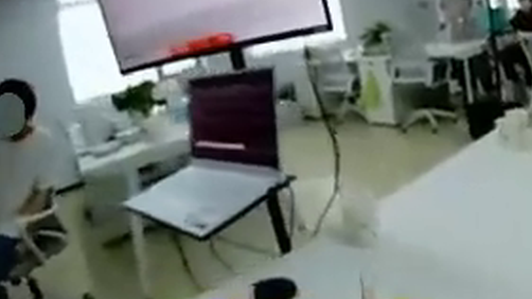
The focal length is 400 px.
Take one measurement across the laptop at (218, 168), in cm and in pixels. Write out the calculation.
Real size ≈ 38.0 cm
Edge pixels: (185, 231), (271, 73)
Apparent size = sqrt((271 - 185)^2 + (231 - 73)^2) = 180 px
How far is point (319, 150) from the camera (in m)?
3.875
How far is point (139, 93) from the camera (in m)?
2.677
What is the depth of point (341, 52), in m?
4.803
